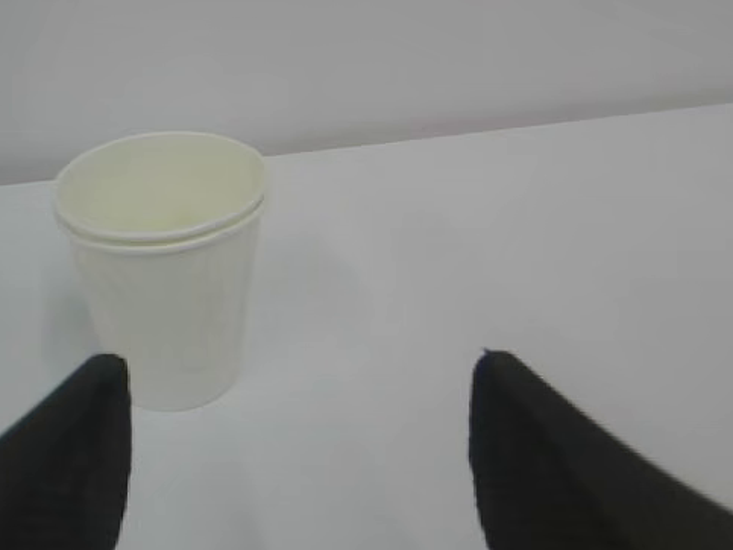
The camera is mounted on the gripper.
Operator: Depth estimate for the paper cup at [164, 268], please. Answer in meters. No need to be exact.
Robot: It's about 0.24m away.
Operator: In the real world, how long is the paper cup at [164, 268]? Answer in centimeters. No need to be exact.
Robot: Estimated 11cm.
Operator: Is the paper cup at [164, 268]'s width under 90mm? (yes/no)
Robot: Yes
